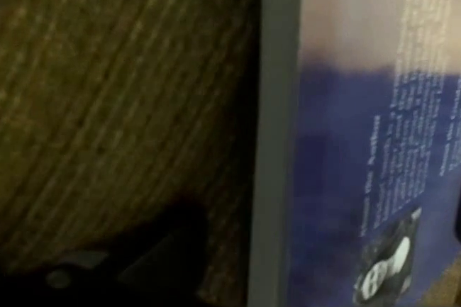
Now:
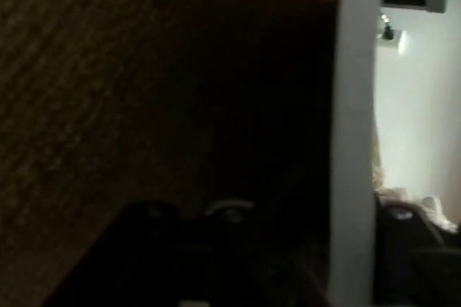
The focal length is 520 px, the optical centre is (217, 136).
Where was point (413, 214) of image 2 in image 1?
on the gripper
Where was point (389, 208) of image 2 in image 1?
on the gripper
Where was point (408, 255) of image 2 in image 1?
on the gripper
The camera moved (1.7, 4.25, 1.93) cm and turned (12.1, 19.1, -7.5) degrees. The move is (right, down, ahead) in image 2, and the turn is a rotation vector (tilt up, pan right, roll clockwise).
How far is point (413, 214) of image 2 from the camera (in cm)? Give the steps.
Match in image 1: it moves with the camera, so can't triangulate
Depth ≈ 12.9 cm
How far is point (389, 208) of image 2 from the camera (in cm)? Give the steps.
Match in image 1: it moves with the camera, so can't triangulate
Depth ≈ 12.9 cm
